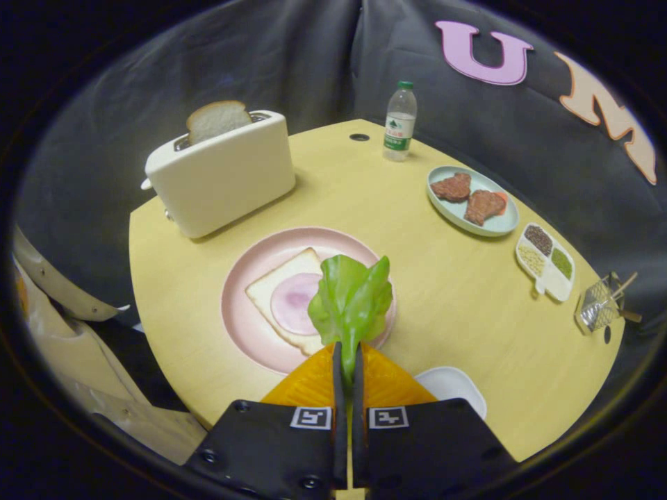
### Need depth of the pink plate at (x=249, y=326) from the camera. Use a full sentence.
The range from the camera to the pink plate at (x=249, y=326) is 0.240m.

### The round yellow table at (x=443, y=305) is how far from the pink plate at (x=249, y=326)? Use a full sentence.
The pink plate at (x=249, y=326) and the round yellow table at (x=443, y=305) are 0.247m apart.

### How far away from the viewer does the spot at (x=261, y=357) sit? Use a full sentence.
Measured from the camera, the spot at (x=261, y=357) is 0.212m away.

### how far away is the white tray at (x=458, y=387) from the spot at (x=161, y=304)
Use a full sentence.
Measured in 3D, the distance from the spot at (x=161, y=304) to the white tray at (x=458, y=387) is 0.425m.

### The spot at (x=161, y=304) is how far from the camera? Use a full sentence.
The camera is separated from the spot at (x=161, y=304) by 0.266m.

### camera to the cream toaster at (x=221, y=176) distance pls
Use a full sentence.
The estimated depth of the cream toaster at (x=221, y=176) from the camera is 0.274m.

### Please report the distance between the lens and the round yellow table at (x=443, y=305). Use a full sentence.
From the lens, the round yellow table at (x=443, y=305) is about 0.269m away.

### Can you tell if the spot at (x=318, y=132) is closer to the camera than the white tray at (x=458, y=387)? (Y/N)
N.

